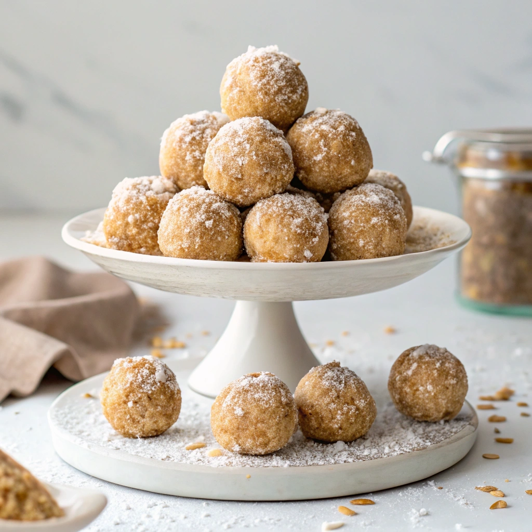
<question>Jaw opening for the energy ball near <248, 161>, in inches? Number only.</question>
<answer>1.5</answer>
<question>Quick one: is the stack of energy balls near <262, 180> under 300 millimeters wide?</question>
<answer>yes</answer>
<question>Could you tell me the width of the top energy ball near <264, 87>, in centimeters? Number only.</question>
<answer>3.9</answer>
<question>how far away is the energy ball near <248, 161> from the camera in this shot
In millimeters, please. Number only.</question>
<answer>495</answer>
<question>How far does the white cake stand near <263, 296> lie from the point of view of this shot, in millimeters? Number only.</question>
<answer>506</answer>
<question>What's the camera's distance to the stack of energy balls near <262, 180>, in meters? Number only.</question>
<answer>0.499</answer>
